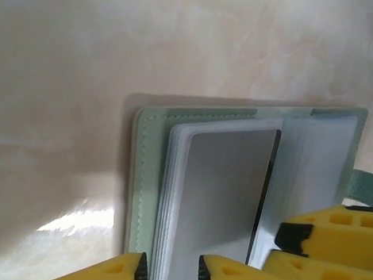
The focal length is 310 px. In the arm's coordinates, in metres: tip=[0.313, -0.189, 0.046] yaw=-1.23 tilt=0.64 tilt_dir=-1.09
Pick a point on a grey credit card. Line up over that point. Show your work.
Grey credit card: pixel (228, 201)
Spot straight below the gripper: (124, 221)
Offset right in the image ≈ 0.047 m
Offset up in the image ≈ -0.003 m
Image right, in the arm's axes = (cos(yaw), sin(yaw)) = (cos(-1.23), sin(-1.23)) = (0.334, -0.942)
Image up, in the arm's axes = (-sin(yaw), cos(yaw)) = (0.942, 0.334)
Move = offset right × image right + offset up × image up = 0.047 × (0.334, -0.942) + (-0.003) × (0.942, 0.334) = (0.013, -0.045) m
New position = tip + move = (0.313, -0.189) + (0.013, -0.045) = (0.326, -0.234) m
Length of the move = √(0.013² + (-0.045)²) = 0.047 m
Lined up before moving (within 0.02 m)? 0.047 ≥ 0.02, so no
